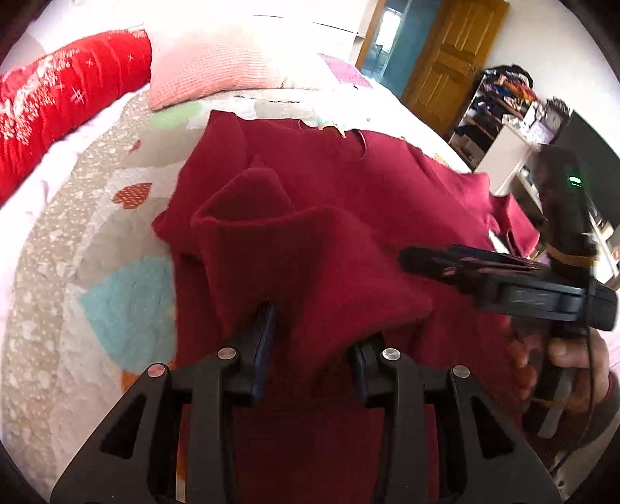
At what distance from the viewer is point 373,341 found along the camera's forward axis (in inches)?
3.42

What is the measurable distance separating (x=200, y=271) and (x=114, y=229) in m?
0.106

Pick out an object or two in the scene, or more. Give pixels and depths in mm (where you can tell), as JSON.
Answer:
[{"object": "red cushion", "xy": [58, 100]}, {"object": "wooden door", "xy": [453, 58]}, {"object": "patchwork quilt", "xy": [97, 248]}, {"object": "pink pillow", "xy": [216, 74], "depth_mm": 304}]

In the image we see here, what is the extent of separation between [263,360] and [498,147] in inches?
72.78

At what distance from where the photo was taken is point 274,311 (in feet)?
0.360

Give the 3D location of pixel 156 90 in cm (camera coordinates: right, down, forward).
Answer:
(-24.2, -26.4, 26.2)

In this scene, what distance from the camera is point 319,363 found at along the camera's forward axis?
0.095 m

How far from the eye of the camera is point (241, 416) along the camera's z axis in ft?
0.347

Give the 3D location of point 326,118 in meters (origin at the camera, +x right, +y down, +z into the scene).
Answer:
(0.033, -0.230, 0.359)

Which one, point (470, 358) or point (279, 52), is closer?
point (470, 358)

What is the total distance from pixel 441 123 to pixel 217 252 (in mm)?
2827

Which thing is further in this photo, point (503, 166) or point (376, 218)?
point (503, 166)

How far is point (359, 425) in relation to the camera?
4.42 inches

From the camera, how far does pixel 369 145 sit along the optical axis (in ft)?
1.034

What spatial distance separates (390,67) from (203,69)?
320.4 centimetres

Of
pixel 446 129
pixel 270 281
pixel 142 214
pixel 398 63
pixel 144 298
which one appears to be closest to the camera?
pixel 270 281

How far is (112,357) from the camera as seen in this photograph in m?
0.106

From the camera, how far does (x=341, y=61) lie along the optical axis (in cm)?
70.6
